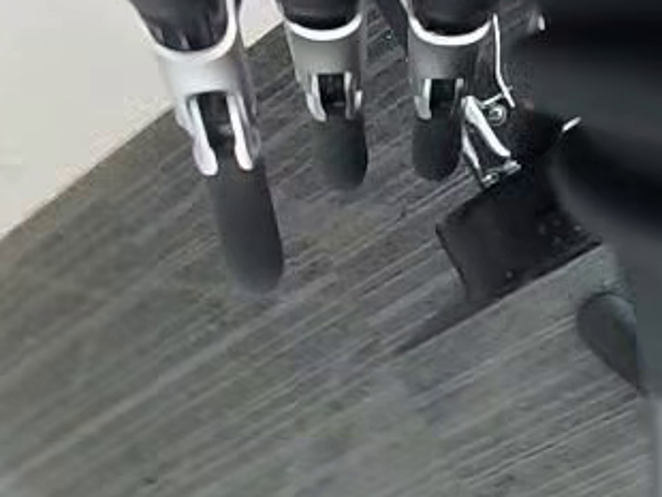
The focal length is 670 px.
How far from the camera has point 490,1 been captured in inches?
5.15

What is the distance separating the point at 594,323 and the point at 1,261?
0.735 meters

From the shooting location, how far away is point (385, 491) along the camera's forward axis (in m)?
0.774

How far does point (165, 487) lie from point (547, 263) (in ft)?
2.754

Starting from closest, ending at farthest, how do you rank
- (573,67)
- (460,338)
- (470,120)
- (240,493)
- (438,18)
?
(573,67) → (438,18) → (470,120) → (460,338) → (240,493)

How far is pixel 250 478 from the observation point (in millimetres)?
834

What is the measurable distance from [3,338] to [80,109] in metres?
0.370

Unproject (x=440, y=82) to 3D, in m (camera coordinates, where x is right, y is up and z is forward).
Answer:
(0.025, 0.037, 0.148)

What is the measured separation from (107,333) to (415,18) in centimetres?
81.1

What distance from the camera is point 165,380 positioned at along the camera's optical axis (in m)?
0.859

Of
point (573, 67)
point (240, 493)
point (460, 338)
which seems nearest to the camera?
point (573, 67)

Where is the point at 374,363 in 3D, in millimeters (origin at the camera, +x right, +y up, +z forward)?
(51, -134, 760)

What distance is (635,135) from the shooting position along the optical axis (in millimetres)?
59

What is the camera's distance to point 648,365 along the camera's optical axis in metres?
0.077

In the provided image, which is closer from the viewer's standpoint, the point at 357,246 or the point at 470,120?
the point at 470,120

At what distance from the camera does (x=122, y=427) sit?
0.890m

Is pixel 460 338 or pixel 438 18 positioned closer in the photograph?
pixel 438 18

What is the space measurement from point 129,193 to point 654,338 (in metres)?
0.821

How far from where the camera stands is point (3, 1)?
0.532m

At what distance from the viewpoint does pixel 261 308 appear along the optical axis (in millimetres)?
801

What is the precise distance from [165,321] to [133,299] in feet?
0.157

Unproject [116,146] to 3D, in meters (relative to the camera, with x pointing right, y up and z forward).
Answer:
(-0.244, 0.117, 0.842)

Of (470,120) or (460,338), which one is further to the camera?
(460,338)
